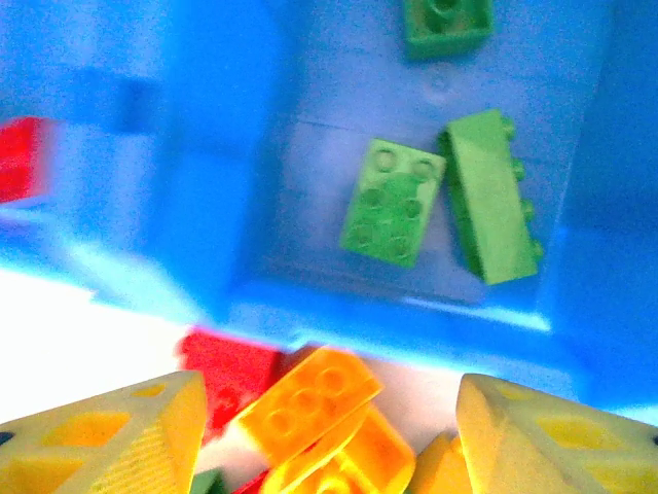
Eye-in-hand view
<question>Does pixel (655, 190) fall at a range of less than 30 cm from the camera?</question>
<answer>Yep</answer>
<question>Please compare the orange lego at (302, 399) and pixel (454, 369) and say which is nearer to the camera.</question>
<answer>Pixel (454, 369)</answer>
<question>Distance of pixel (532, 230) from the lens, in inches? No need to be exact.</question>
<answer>7 in</answer>
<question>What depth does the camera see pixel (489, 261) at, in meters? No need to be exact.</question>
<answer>0.15 m</answer>
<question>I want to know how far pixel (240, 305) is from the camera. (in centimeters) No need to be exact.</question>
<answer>14 cm</answer>
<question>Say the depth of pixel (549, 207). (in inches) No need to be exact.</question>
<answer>7 in</answer>
